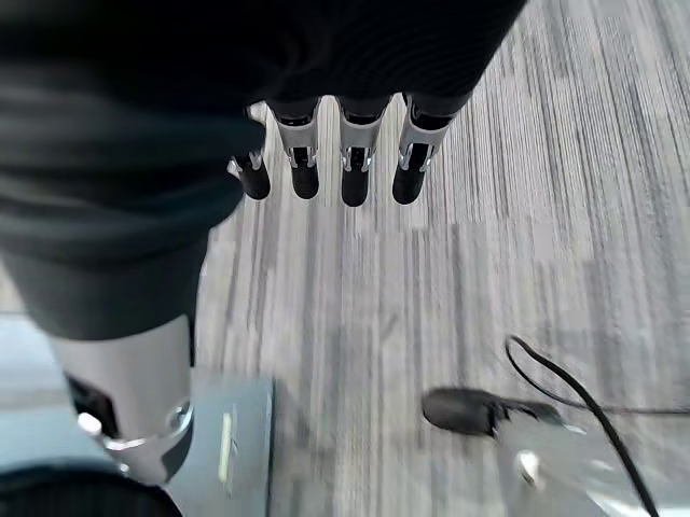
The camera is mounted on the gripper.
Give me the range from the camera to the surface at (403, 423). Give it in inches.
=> roughly 22.3 inches
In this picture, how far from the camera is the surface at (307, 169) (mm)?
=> roughly 171 millimeters
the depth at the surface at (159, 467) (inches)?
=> roughly 3.8 inches
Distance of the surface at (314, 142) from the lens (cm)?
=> roughly 15.5 centimeters
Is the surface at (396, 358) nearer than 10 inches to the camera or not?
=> no
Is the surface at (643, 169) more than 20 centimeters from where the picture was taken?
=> yes
